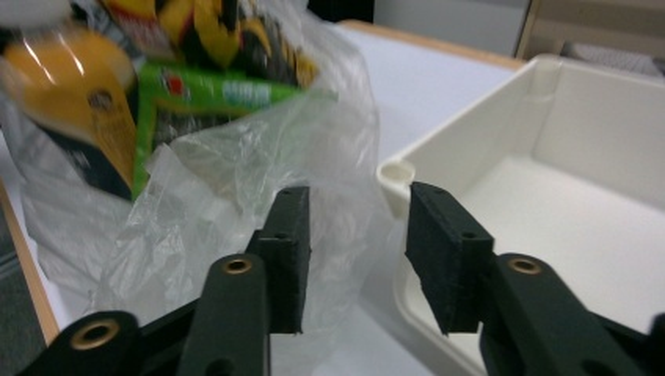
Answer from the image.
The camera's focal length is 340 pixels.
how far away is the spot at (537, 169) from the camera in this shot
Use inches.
~10.9 in
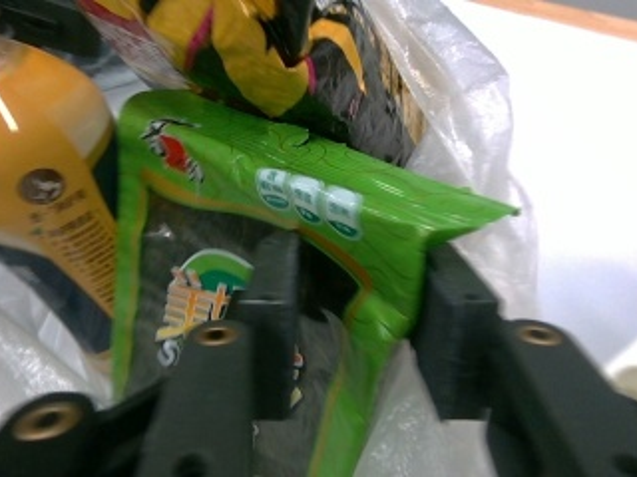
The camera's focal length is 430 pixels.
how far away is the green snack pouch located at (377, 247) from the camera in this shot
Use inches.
~3.2 in
